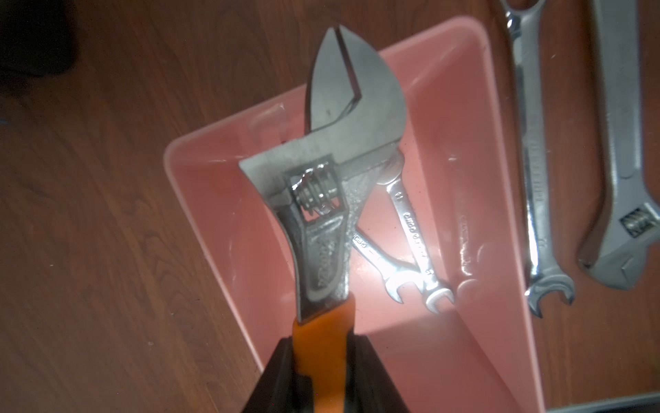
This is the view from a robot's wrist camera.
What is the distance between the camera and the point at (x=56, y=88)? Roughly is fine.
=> 8 inches.
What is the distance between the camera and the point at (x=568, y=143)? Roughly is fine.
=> 7 inches.
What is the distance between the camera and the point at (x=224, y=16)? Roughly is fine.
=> 7 inches.
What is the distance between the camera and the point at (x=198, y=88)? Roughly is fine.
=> 7 inches.
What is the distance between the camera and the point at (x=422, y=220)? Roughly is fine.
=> 8 inches.
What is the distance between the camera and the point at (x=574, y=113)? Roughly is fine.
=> 7 inches.
